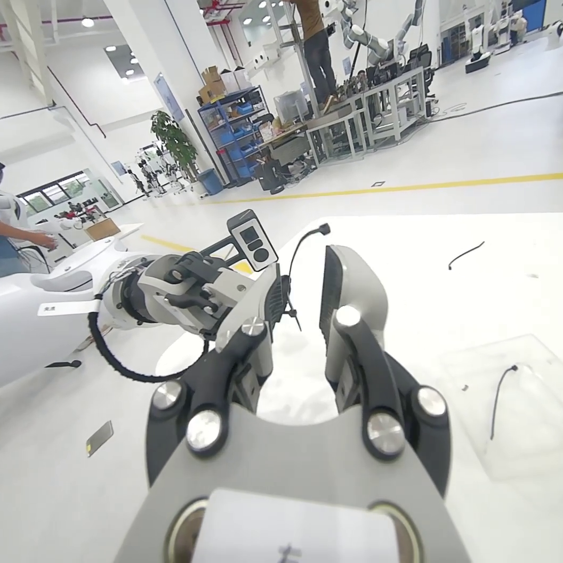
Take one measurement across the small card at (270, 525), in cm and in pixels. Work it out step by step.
Real size ≈ 3.5 cm
Endpoints: (201, 525), (393, 525)
Apparent size = 393 − 201 = 192 px
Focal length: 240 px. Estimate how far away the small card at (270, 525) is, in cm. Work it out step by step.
Depth = focal length × real size ÷ apparent size = 240 × 3.5 ÷ 192 = 4.4 cm
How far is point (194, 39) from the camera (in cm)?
410.4
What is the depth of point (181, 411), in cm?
6.4
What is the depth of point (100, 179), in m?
5.595
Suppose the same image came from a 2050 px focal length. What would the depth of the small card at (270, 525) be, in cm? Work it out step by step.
Depth = focal length × real size ÷ apparent size = 2050 × 3.5 ÷ 192 = 37.4 cm
